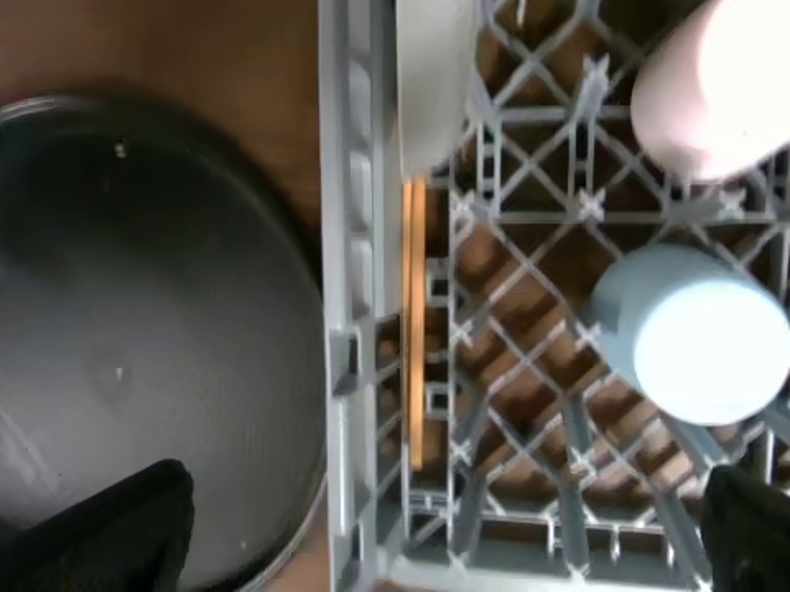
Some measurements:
What is the distance between the camera and the blue cup at (693, 336)? A rough figure will do. -> 20 cm
Find: distance between gripper tips and the pink cup at (748, 74). A rough figure will do. -> 18 cm
The gripper needs to line up with the blue cup at (693, 336); what side-to-side move does that take? A rough figure will do. -> right: 9 cm
